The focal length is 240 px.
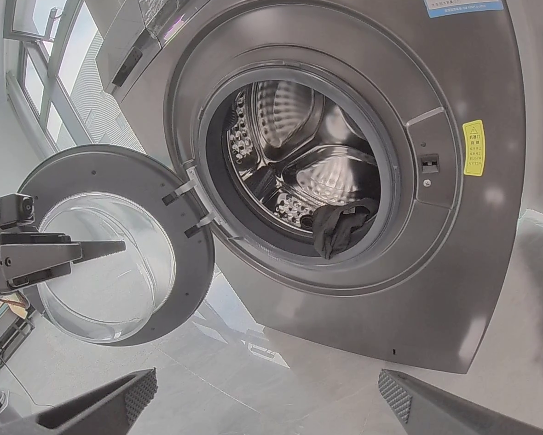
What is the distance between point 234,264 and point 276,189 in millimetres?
274

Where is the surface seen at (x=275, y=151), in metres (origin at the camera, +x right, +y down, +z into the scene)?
(0.012, -0.192, 0.693)

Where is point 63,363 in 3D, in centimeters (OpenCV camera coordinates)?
(-117.4, 77.7, 88.9)

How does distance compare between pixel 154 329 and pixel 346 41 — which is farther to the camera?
pixel 154 329

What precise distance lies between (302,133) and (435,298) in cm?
47.3

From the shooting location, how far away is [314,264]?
40.9cm

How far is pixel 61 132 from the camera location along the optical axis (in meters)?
2.099

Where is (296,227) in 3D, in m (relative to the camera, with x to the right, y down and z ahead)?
(0.052, 0.020, 0.496)

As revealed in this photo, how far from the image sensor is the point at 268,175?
2.179 feet

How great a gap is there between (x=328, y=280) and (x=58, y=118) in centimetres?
315.7

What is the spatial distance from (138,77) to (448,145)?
0.455 meters

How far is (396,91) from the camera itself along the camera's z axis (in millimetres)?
207

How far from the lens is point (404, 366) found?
43.7cm

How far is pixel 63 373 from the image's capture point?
0.815 metres

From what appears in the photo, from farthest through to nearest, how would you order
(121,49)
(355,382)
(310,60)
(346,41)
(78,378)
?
1. (78,378)
2. (355,382)
3. (121,49)
4. (310,60)
5. (346,41)

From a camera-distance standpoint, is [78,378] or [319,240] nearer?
[319,240]

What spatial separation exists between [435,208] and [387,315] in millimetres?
228

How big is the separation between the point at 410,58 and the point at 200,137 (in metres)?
0.304

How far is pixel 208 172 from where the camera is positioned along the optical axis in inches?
16.30

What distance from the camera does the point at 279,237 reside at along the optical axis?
0.477 m

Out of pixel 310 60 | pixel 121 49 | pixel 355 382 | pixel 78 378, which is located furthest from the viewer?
pixel 78 378

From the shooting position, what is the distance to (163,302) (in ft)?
1.546

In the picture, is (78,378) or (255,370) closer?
(255,370)
